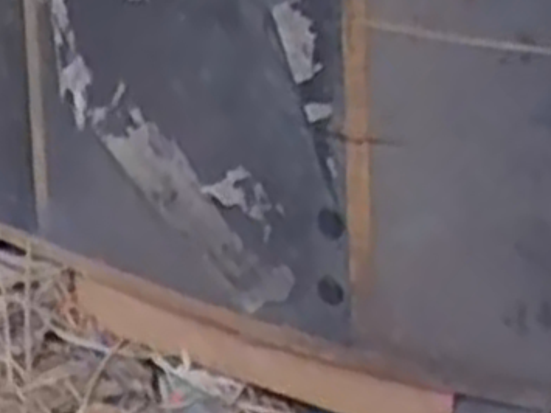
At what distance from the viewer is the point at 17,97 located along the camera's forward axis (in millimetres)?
1252

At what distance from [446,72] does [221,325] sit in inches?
14.62

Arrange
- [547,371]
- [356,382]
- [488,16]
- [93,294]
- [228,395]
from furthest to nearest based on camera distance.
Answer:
[93,294] → [228,395] → [356,382] → [547,371] → [488,16]

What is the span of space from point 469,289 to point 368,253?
8.8 centimetres

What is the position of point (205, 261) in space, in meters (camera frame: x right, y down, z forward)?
(-0.065, 0.051, 1.080)

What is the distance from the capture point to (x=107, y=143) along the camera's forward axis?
3.734ft

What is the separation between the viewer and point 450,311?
3.104 feet

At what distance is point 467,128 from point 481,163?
0.029m

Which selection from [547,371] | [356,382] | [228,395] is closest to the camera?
[547,371]

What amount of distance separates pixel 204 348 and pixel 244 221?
0.168 meters

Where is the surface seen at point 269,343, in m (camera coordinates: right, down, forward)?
(-0.006, 0.125, 1.061)

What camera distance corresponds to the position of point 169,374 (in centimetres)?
114.6

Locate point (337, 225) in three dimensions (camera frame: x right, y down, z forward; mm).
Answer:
(51, 16, 969)

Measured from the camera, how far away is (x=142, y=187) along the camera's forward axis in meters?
1.117

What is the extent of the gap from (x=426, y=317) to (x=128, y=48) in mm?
371

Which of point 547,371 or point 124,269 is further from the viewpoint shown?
point 124,269

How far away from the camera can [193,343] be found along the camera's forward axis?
1.139 meters

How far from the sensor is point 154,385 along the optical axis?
1141 millimetres

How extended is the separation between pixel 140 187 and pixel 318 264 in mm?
218

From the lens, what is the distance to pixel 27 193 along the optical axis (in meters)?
1.286

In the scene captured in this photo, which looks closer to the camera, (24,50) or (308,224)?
(308,224)

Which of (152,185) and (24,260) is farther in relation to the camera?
(24,260)

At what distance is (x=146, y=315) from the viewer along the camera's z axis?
1181 millimetres
